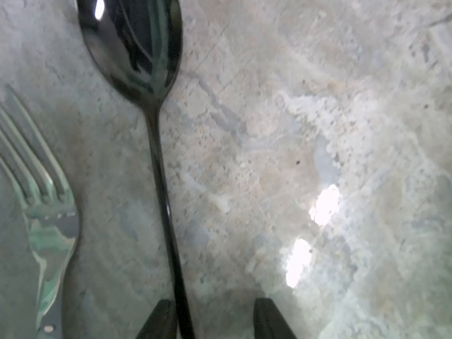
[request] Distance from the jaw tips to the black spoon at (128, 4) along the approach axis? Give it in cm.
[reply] 5 cm
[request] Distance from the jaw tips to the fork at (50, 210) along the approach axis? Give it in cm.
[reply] 2 cm
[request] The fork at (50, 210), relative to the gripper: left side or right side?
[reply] left
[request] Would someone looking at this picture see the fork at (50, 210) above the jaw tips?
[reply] yes
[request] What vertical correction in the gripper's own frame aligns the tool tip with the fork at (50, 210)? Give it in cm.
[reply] up 3 cm
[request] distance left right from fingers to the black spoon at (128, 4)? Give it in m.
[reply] left 0.03 m
